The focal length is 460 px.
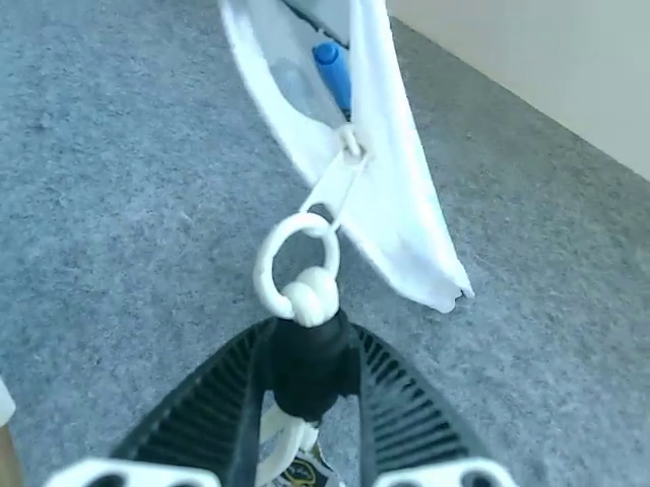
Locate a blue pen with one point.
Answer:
[334,71]

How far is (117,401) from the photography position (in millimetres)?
213

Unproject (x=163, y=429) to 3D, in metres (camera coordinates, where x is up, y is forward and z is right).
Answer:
(-0.034, 0.085, -0.032)

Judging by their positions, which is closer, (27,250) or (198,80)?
(27,250)

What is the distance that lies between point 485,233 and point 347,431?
0.571ft

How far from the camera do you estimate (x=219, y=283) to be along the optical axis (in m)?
0.26

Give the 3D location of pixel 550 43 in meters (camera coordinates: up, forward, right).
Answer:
(0.199, 0.455, 0.211)

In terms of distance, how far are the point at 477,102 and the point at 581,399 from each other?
297 mm

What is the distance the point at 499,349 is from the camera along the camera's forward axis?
0.865 feet

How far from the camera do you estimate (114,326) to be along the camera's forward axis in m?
0.23

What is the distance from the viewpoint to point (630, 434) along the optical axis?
0.784 ft

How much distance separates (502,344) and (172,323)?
0.607 feet

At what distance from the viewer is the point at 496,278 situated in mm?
299

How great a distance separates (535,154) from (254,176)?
0.821 ft

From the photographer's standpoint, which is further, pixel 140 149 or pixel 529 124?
pixel 529 124

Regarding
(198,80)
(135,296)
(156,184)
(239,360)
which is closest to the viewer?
(239,360)

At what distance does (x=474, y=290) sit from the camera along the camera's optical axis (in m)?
0.29

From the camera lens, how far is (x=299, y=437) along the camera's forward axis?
126 mm
